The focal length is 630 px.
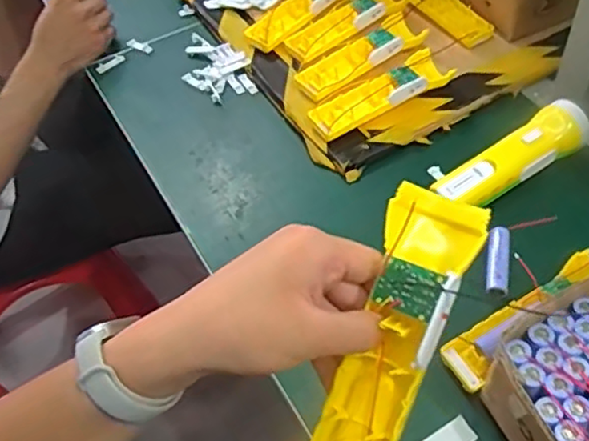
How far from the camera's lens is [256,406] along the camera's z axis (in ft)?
4.12

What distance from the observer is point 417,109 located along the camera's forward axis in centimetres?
67.9

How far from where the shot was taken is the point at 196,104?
740mm

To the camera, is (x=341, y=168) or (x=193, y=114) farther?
(x=193, y=114)

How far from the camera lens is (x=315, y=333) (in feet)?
1.01

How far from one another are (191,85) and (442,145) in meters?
0.30

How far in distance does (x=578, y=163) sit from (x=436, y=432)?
320 millimetres

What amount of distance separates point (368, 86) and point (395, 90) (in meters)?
0.03

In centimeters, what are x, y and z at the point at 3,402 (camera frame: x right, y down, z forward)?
(-16.2, 10.2, 36.2)

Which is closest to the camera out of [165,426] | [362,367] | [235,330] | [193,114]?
[235,330]

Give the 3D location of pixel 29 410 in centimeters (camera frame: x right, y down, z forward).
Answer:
(-14.5, 10.4, 35.5)

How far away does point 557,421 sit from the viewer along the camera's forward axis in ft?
1.30

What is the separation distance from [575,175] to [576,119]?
0.06m

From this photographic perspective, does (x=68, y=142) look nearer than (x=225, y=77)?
No

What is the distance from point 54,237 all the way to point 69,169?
0.337 feet

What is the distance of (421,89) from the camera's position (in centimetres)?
66.7

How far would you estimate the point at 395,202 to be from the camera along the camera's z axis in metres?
0.33

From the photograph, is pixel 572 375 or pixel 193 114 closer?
pixel 572 375

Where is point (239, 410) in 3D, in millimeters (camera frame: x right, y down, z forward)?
(-109, 381, 1261)

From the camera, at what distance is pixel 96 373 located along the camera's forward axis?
0.32m

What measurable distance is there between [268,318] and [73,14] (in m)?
0.60

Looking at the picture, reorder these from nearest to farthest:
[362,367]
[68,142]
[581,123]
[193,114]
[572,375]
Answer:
[362,367], [572,375], [581,123], [193,114], [68,142]

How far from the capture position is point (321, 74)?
27.93 inches
